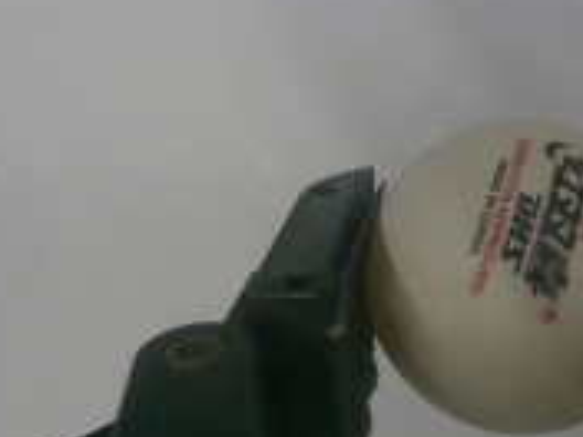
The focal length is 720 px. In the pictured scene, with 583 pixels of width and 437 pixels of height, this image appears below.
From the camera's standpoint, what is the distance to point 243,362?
0.071 metres

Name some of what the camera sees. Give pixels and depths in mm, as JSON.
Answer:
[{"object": "white ping-pong ball", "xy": [521, 292], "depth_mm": 75}]

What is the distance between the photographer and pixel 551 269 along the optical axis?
0.075m

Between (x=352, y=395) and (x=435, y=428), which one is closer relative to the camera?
(x=352, y=395)

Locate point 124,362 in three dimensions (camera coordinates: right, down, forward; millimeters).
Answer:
(-46, 41, 220)

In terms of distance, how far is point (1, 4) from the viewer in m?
0.236

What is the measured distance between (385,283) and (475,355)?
14 mm

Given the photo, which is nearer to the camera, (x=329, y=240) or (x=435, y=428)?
(x=329, y=240)

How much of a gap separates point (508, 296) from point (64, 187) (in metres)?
0.176

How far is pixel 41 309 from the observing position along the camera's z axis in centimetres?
22.5

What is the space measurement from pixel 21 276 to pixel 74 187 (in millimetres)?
29

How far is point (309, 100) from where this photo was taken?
0.727 ft

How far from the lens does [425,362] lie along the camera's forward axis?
8.3 cm

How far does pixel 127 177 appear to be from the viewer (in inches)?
8.89

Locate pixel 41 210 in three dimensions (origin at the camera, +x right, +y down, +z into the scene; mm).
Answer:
(-70, -3, 228)

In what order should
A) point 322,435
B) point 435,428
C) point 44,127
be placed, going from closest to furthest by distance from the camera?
point 322,435
point 435,428
point 44,127

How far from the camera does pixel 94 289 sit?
224mm

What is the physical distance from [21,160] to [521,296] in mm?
187
